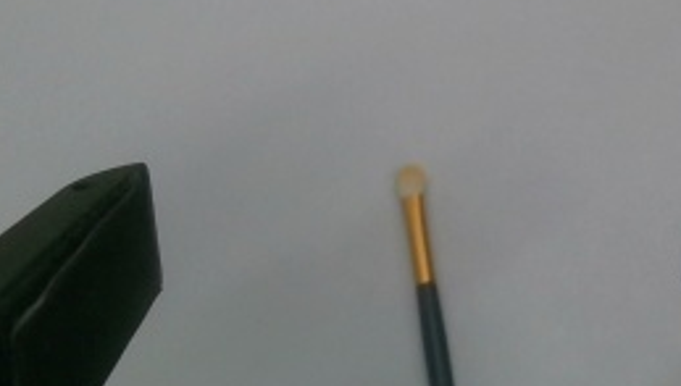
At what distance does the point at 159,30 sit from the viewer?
27.9 centimetres

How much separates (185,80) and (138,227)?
194 mm

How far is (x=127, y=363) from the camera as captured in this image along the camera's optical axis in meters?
0.20

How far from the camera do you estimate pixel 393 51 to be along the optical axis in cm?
26.7

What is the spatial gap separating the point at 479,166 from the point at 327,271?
0.08 metres

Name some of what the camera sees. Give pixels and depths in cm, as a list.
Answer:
- brush (427, 305): 19.9 cm

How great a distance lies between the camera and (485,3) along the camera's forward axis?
28.2 cm

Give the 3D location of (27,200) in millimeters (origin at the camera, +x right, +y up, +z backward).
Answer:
(-124, -3, -232)

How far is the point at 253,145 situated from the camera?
241mm

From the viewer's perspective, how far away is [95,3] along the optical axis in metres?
0.29

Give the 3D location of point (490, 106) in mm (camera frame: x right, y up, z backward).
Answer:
(66, 39, -248)

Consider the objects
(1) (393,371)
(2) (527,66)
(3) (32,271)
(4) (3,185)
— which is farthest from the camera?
(2) (527,66)

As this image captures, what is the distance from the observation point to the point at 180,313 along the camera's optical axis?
20.6 cm

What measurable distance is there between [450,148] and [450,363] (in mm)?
88

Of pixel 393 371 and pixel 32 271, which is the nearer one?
pixel 32 271

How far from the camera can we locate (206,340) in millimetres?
201

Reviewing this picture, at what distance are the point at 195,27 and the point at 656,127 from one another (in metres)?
0.22
